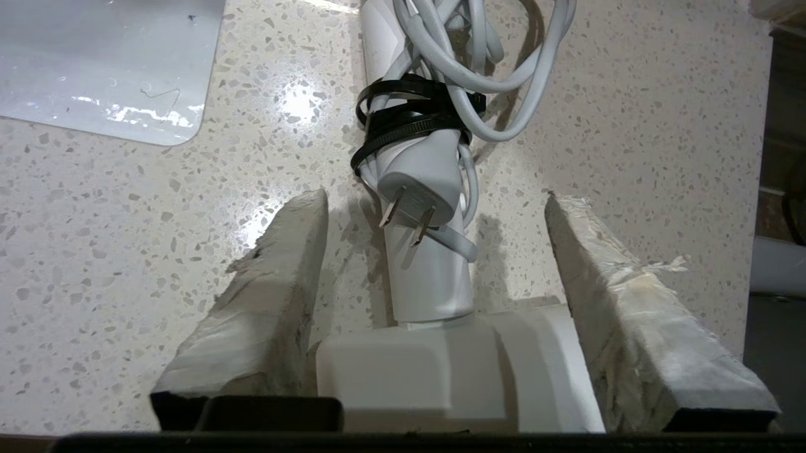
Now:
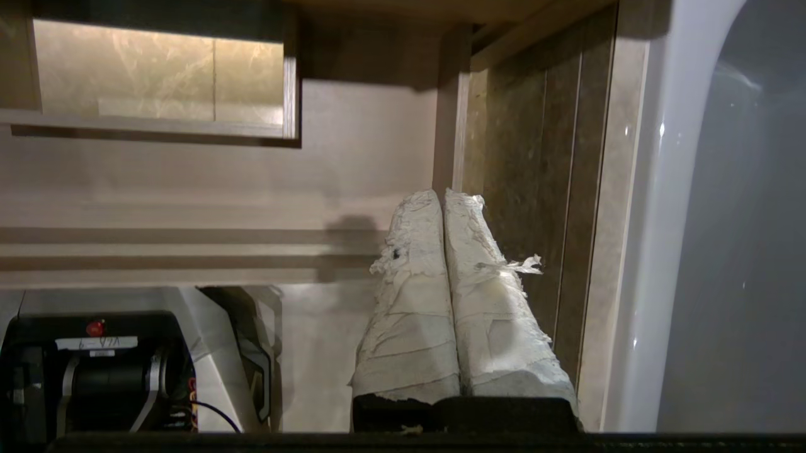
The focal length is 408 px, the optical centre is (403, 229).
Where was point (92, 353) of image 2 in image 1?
out of view
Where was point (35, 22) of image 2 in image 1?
out of view
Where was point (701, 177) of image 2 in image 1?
out of view
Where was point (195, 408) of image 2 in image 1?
out of view
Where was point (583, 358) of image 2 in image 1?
out of view
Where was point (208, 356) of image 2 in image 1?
out of view
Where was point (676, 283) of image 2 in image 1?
out of view
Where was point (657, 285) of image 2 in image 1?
out of view
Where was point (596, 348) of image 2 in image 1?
out of view
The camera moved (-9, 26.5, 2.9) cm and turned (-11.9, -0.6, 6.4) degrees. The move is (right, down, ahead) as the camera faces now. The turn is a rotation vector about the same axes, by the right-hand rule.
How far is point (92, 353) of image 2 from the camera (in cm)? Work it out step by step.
Match in image 1: out of view, so can't triangulate
Depth by eye ≈ 73.2 cm
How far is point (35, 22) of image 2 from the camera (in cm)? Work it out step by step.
Match in image 1: out of view, so can't triangulate
Depth by eye ≈ 63.8 cm
